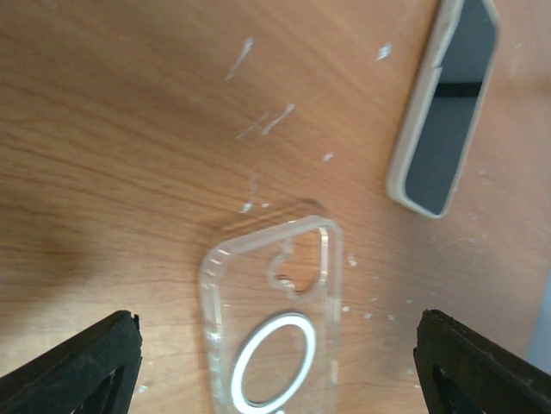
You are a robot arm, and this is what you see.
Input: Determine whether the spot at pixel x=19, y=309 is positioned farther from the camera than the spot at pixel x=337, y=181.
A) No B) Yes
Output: A) No
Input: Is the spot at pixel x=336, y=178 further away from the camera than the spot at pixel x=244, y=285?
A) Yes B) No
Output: A) Yes
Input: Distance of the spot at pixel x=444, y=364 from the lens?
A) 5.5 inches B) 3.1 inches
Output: B) 3.1 inches
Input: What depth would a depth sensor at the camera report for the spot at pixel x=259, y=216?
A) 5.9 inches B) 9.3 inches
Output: A) 5.9 inches
